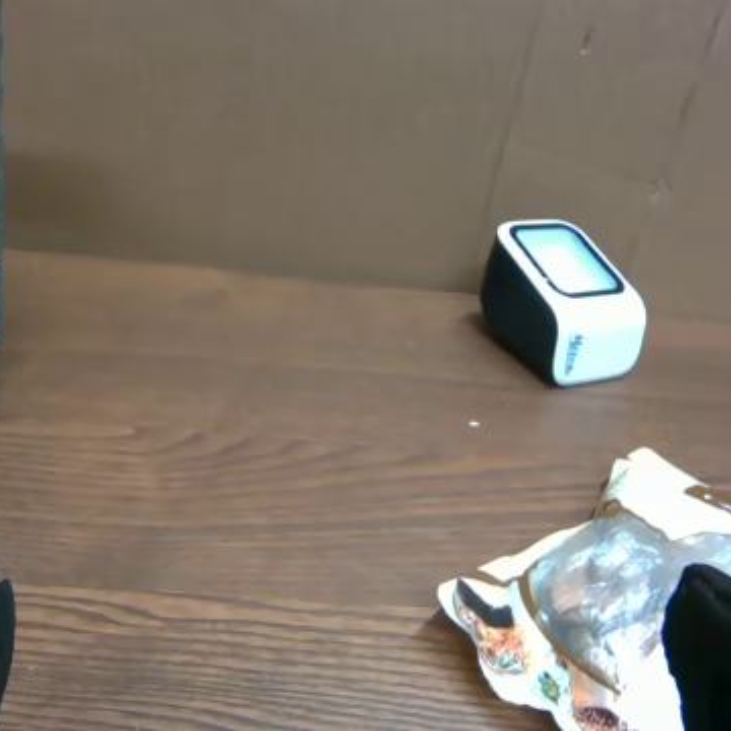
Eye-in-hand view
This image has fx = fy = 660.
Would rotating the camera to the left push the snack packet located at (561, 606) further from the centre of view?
yes

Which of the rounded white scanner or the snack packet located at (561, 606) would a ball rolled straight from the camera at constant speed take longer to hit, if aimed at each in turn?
the rounded white scanner

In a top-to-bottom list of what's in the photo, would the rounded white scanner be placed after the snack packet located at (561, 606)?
no

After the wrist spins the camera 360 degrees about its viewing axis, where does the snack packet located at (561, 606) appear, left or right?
right

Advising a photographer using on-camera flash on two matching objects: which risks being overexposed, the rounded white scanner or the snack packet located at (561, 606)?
the snack packet

